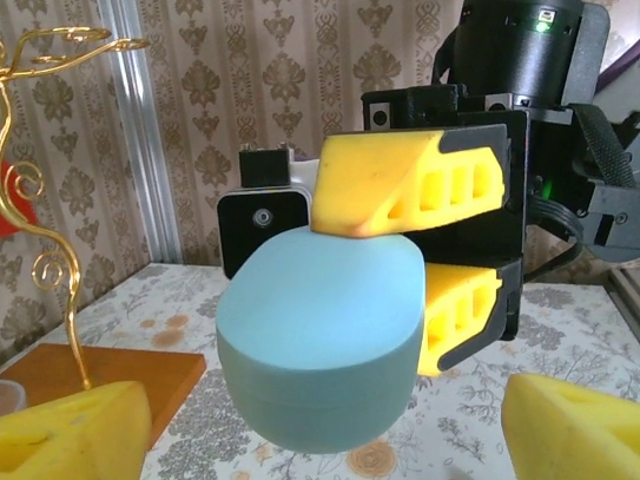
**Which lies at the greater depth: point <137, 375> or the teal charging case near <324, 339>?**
point <137, 375>

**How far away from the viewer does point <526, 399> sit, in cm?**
about 8.3 cm

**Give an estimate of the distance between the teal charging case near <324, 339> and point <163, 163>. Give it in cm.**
about 78.4 cm

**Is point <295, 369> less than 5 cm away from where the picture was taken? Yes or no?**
no

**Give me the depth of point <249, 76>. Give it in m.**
about 0.704 m

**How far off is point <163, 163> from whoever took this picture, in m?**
about 0.797 m

